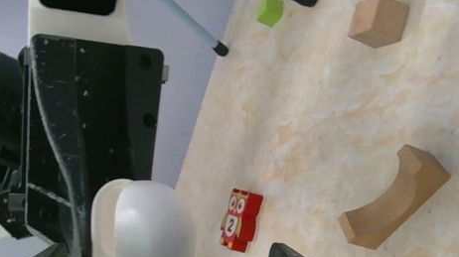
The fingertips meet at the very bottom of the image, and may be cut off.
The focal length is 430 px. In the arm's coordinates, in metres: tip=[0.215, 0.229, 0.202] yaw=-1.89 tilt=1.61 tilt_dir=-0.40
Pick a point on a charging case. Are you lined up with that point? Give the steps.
Charging case: at (141, 218)
Going straight down, the gripper lands at: (169, 251)
Error right in the image ≈ 0.004 m
Error up in the image ≈ 0.008 m
Image right, in the arm's axes = (cos(yaw), sin(yaw)) = (cos(-1.89), sin(-1.89)) = (-0.314, -0.949)
Image up, in the arm's axes = (-sin(yaw), cos(yaw)) = (0.949, -0.314)
Move = error right · image right + error up · image up = 0.004 · (-0.314, -0.949) + 0.008 · (0.949, -0.314) = (0.006, -0.006) m
Goal = tip + move = (0.215, 0.229) + (0.006, -0.006) = (0.221, 0.223) m
Distance to move = √(0.006² + (-0.006)²) = 0.008 m
Lined up (within 0.02 m)? 0.008 < 0.02, so yes
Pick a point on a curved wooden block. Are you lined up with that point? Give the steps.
Curved wooden block: at (369, 223)
Going straight down, the gripper lands at: (169, 251)
Error right in the image ≈ -0.045 m, after correcting for the viewing angle (in raw pixels, the point is right of the landing spot)
Error up in the image ≈ 0.110 m
Image right, in the arm's axes = (cos(yaw), sin(yaw)) = (cos(-1.89), sin(-1.89)) = (-0.314, -0.949)
Image up, in the arm's axes = (-sin(yaw), cos(yaw)) = (0.949, -0.314)
Move = error right · image right + error up · image up = -0.045 · (-0.314, -0.949) + 0.110 · (0.949, -0.314) = (0.119, 0.008) m
Goal = tip + move = (0.215, 0.229) + (0.119, 0.008) = (0.334, 0.237) m
Distance to move = √(0.119² + 0.008²) = 0.119 m
Lined up (within 0.02 m)? 0.119 ≥ 0.02, so no
